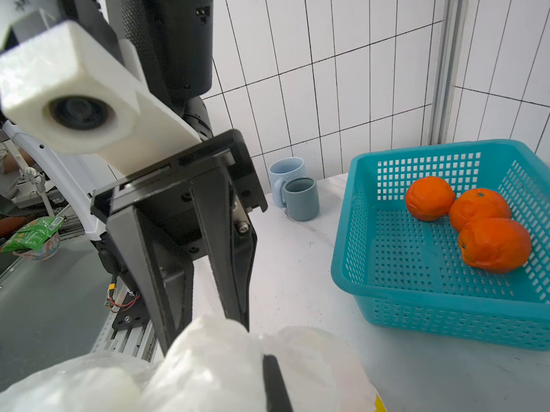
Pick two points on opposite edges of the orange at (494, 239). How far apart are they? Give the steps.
Physical size ≈ 6.9 cm
Opposite edges: (494, 218), (494, 272)
Size in the image = 272 − 218 = 54 px
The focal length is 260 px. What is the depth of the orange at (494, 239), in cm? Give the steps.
Distance from the camera = focal length × physical size / size in the image = 260 × 6.9 / 54 = 33.2 cm
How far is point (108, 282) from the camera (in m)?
0.594
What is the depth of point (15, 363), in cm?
47.2
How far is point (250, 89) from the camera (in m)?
0.628
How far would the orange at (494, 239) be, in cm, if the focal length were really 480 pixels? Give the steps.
Distance from the camera = focal length × physical size / size in the image = 480 × 6.9 / 54 = 61.3 cm
